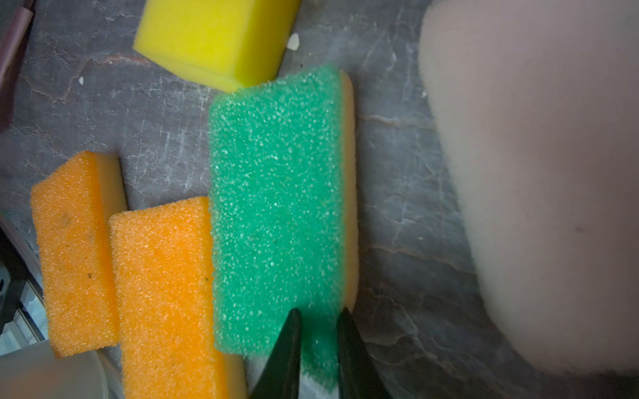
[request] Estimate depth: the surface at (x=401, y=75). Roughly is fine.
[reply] 10 centimetres
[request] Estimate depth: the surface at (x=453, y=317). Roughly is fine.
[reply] 9 centimetres
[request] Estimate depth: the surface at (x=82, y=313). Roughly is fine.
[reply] 14 centimetres
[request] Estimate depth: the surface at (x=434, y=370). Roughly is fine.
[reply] 9 centimetres
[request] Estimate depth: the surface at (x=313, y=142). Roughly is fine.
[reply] 9 centimetres
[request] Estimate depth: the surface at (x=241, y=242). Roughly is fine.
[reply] 10 centimetres
